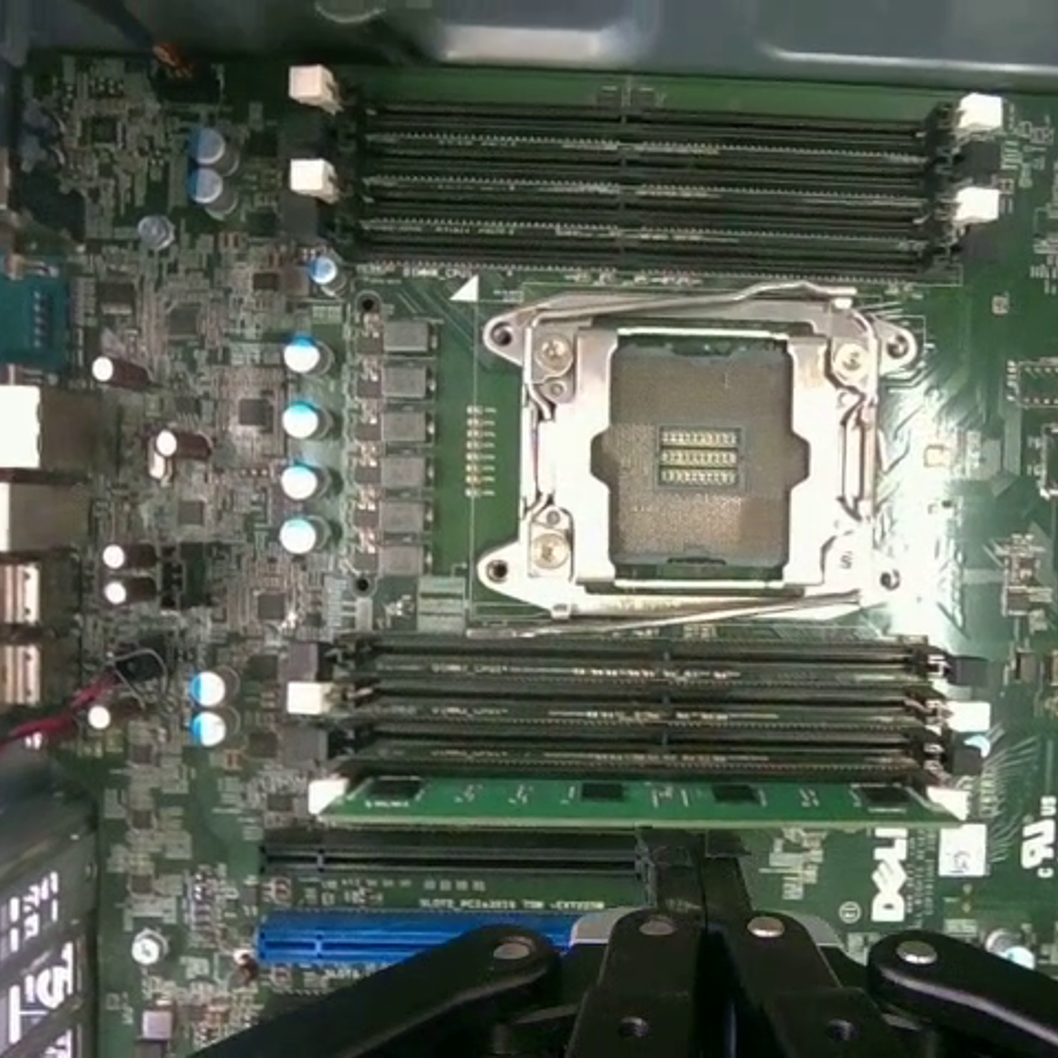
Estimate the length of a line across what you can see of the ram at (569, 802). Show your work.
Physical size ~ 13.4 cm
Edges: (329, 802), (940, 802)
Size in pixels = 940 - 329 = 611 px
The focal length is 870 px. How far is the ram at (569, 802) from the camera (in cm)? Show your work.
Distance = focal length * physical size / size in pixels = 870 * 13.4 / 611 = 19.1 cm
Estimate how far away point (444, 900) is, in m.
0.210
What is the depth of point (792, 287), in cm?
20.3
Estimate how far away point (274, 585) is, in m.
0.207
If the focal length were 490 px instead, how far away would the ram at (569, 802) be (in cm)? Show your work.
Distance = focal length * physical size / size in pixels = 490 * 13.4 / 611 = 10.7 cm
